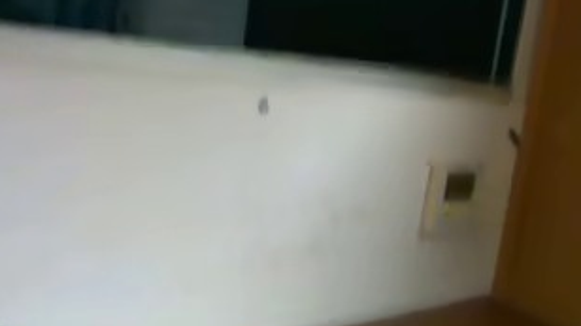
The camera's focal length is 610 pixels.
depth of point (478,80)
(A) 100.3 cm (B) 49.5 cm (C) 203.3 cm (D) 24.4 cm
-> (A) 100.3 cm
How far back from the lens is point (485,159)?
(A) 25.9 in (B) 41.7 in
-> (B) 41.7 in
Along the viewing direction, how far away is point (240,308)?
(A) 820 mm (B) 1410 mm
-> (A) 820 mm
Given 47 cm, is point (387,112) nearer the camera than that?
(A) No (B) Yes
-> (A) No
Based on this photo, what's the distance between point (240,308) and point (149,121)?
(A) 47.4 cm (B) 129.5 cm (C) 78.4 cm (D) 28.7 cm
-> (D) 28.7 cm
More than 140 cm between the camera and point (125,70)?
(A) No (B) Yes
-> (A) No
